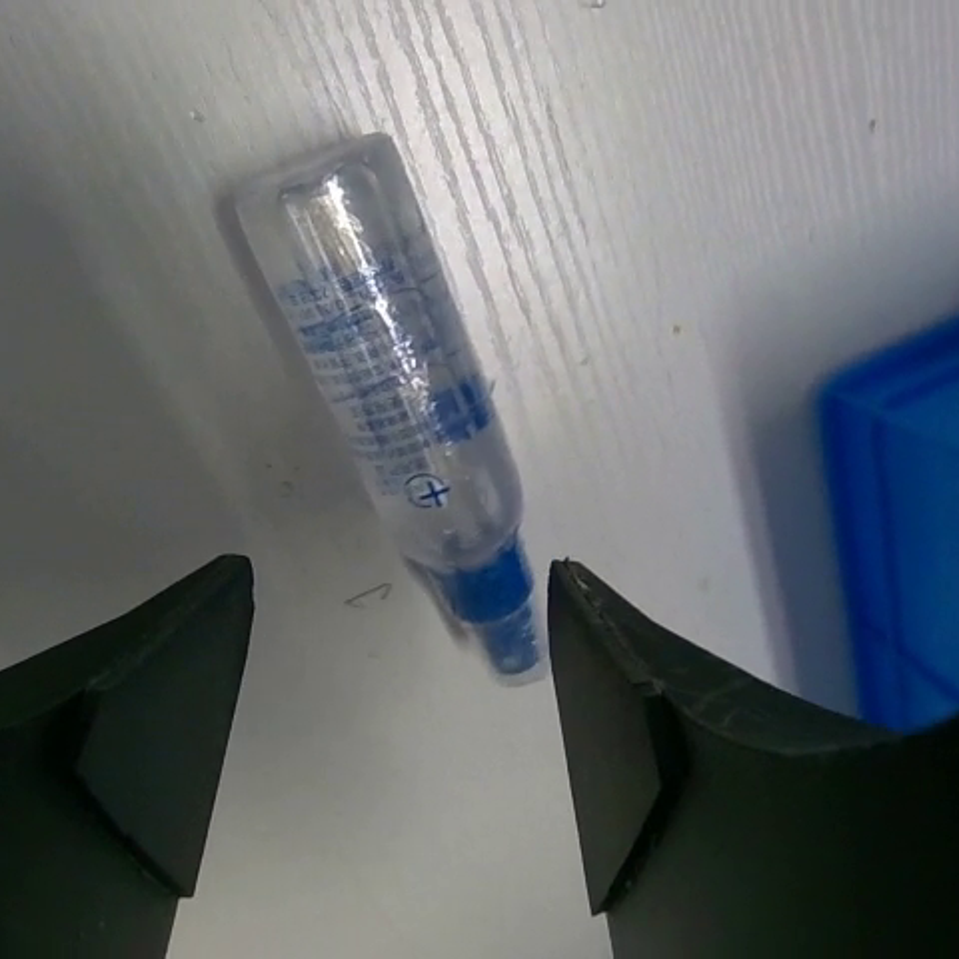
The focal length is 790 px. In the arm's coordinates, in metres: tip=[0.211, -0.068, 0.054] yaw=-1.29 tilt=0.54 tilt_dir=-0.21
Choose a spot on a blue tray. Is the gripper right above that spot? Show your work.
Blue tray: at (952, 428)
Spot straight below the gripper: (373, 524)
Error right in the picture ≈ 0.128 m
Error up in the picture ≈ 0.017 m
Picture right, in the arm's axes = (cos(yaw), sin(yaw)) = (cos(-1.29), sin(-1.29)) = (0.277, -0.961)
Picture up, in the arm's axes = (-sin(yaw), cos(yaw)) = (0.961, 0.277)
Move = error right × picture right + error up × picture up = 0.128 × (0.277, -0.961) + 0.017 × (0.961, 0.277) = (0.052, -0.118) m
Target = tip + move = (0.211, -0.068) + (0.052, -0.118) = (0.263, -0.186) m
Length of the move = √(0.052² + (-0.118)²) = 0.129 m
Lined up (within 0.02 m)? 0.129 ≥ 0.02, so no
